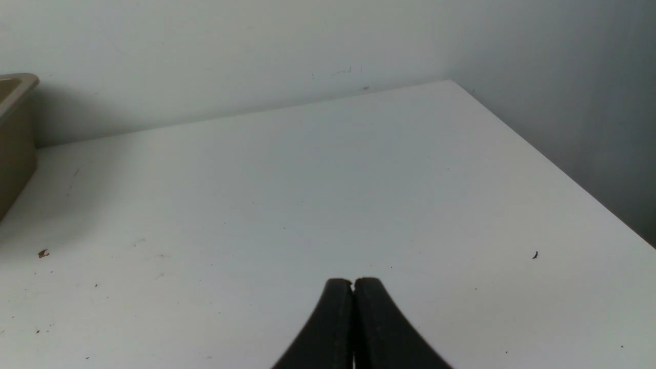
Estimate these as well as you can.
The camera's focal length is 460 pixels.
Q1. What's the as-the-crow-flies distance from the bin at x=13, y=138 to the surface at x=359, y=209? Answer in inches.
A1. 13

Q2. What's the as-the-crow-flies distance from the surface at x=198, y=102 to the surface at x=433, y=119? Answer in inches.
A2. 11

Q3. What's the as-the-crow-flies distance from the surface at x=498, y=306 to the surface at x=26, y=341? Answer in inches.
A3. 12

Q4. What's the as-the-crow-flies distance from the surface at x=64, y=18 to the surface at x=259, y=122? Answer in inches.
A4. 9

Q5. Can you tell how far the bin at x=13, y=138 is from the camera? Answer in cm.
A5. 44

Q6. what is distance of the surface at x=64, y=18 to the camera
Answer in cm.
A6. 47

